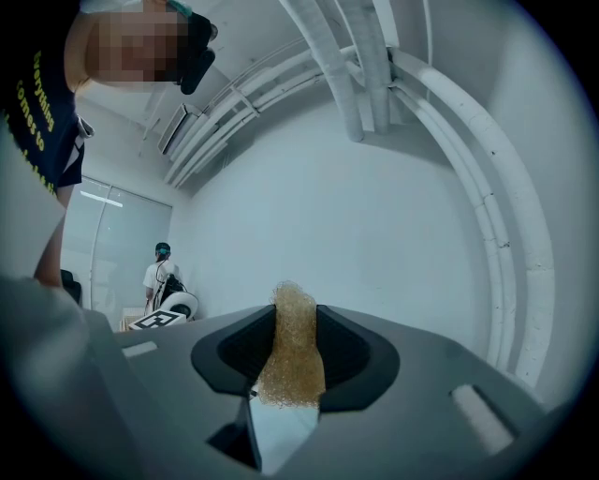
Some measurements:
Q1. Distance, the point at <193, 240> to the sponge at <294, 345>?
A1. The segment joining the point at <193, 240> and the sponge at <294, 345> has a length of 2.32 m.

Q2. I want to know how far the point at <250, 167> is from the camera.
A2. The point at <250, 167> lies at roughly 1.41 m from the camera.

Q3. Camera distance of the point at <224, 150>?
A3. The point at <224, 150> has a depth from the camera of 1.87 m.

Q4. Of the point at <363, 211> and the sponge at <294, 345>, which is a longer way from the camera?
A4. Depth comparison of the point at <363, 211> and the sponge at <294, 345>: the farther is the point at <363, 211>.

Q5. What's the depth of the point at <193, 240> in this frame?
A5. The depth of the point at <193, 240> is 1.80 m.

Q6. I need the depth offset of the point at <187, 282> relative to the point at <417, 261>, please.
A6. How much farther the point at <187, 282> is than the point at <417, 261> from the camera: 1.11 m.

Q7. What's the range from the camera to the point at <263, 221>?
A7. The point at <263, 221> appears at a camera distance of 1.14 m.

